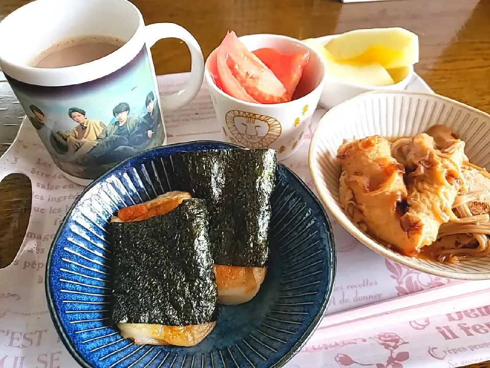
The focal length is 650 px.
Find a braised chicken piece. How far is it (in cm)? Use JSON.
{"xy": [374, 190], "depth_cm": 40.0}
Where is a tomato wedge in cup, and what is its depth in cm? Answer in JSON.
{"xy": [247, 74], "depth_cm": 43.5}
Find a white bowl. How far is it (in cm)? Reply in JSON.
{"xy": [352, 90], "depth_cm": 46.8}
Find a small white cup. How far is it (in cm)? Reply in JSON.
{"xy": [270, 116], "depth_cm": 42.0}
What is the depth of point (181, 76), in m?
0.538
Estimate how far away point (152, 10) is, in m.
0.646
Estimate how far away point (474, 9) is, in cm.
64.6
